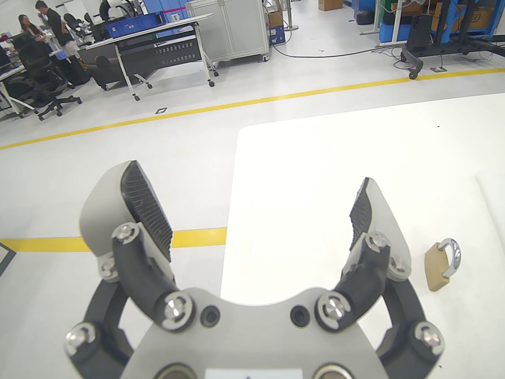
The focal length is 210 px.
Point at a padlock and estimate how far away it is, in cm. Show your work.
Position in the image: (442, 266)
Edge pixels: (441, 241), (444, 285)
Span in the image = sqrt((444 - 441)**2 + (285 - 241)**2) = 44 px
Real span ~ 4.5 cm
Depth = focal length * real span / span in the image = 210 * 4.5 / 44 = 21.5 cm
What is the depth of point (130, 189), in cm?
9.2
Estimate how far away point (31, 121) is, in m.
3.14
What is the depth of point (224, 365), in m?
0.05
